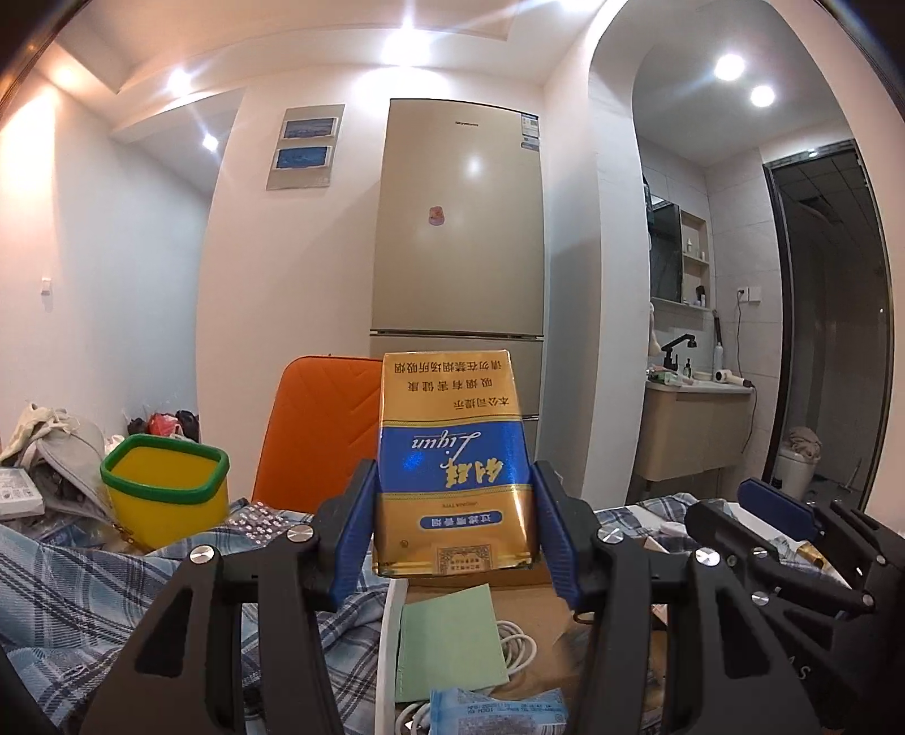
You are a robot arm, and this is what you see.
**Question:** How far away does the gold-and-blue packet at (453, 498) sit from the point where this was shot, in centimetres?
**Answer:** 10.6cm

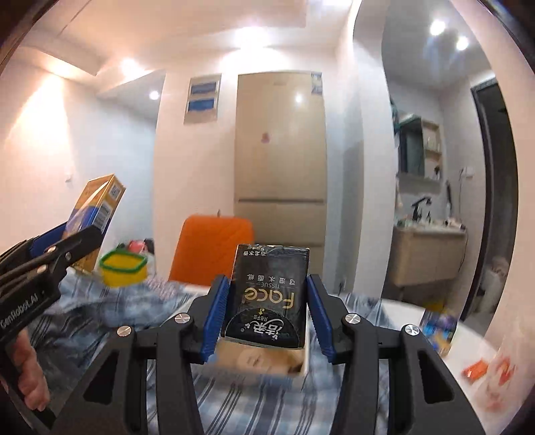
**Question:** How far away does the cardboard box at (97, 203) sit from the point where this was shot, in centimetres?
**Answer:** 12.3cm

